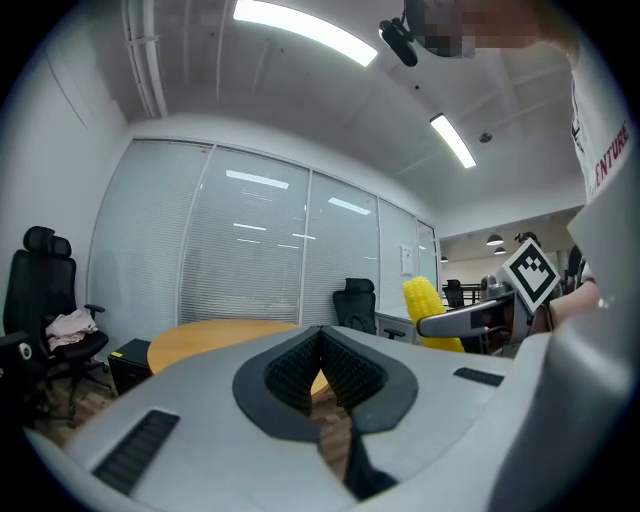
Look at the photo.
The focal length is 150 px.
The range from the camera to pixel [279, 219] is 1.39 m.
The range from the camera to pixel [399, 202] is 2.35 m.
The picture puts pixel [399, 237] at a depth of 2.18 m.
